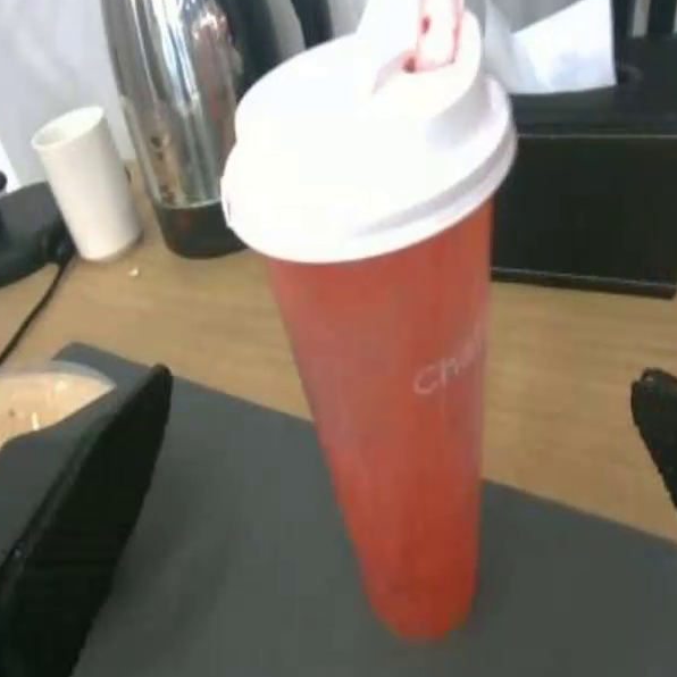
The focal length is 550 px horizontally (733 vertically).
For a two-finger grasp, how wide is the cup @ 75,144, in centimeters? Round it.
Close to 7 cm.
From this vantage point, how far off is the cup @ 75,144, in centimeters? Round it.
Estimated at 51 cm.
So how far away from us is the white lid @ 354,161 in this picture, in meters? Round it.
I'd say 0.14 m.
